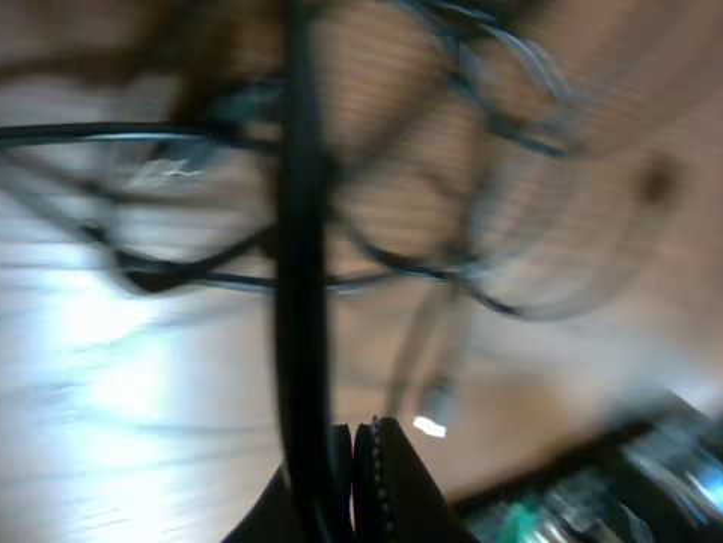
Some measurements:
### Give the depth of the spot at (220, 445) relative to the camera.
roughly 21.2cm

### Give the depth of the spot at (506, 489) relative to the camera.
roughly 41.2cm

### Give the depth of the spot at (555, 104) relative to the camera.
roughly 21.4cm

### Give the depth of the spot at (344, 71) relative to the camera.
roughly 15.7cm

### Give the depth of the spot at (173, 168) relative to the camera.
roughly 14.4cm

